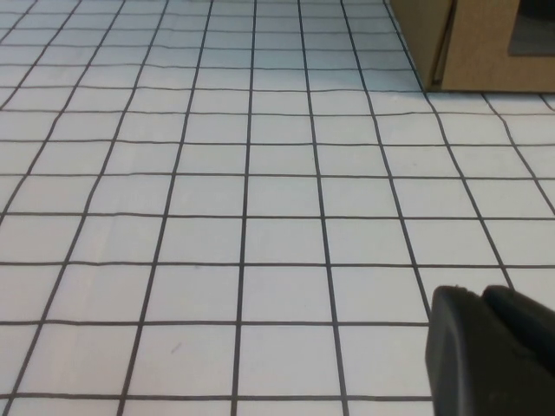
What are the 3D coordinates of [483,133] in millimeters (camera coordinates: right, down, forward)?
(151, -59, 392)

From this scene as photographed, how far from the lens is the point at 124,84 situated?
453 mm

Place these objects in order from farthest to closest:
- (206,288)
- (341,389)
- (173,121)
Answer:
(173,121), (206,288), (341,389)

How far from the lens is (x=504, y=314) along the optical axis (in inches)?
4.04

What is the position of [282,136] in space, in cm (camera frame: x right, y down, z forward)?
(0.2, -5.7, 39.1)

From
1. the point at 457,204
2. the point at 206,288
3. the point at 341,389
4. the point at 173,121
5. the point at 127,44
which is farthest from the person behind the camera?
the point at 127,44

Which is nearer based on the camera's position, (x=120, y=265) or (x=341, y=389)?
(x=341, y=389)

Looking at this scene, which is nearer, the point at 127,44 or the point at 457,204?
the point at 457,204

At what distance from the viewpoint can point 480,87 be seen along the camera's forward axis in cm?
42.6

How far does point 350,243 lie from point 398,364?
8.0cm

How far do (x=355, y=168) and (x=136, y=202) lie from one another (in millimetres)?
147

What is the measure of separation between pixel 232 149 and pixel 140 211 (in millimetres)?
85

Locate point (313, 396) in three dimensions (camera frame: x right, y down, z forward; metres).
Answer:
(0.015, 0.081, 0.234)

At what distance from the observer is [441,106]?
422mm

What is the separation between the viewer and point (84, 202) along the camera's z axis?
1.099 feet

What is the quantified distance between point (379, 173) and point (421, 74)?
0.14 metres

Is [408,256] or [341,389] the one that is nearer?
[341,389]

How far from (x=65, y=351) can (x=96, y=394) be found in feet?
0.10

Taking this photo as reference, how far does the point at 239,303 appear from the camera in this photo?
0.27 meters

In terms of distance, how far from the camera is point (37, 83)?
45.5 centimetres

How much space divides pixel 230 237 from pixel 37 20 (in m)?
0.40

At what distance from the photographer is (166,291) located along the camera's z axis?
280 mm

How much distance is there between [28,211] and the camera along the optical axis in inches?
12.99
